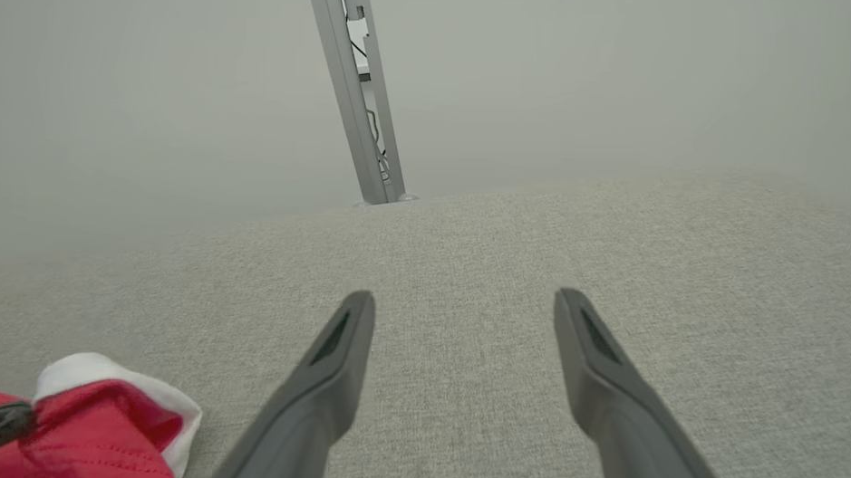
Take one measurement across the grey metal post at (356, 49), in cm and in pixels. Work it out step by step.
True size: about 7.2 cm
Edge pixels: (324, 56), (378, 45)
Apparent size = sqrt((378 - 324)^2 + (56 - 45)^2) = 55 px
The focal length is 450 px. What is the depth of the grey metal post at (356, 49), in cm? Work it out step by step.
Distance = focal length * true size / apparent size = 450 * 7.2 / 55 = 58.9 cm
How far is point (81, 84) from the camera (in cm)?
57.9
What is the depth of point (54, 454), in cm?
12.9
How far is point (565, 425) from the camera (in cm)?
18.1
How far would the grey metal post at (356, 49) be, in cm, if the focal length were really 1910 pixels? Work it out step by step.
Distance = focal length * true size / apparent size = 1910 * 7.2 / 55 = 250.0 cm
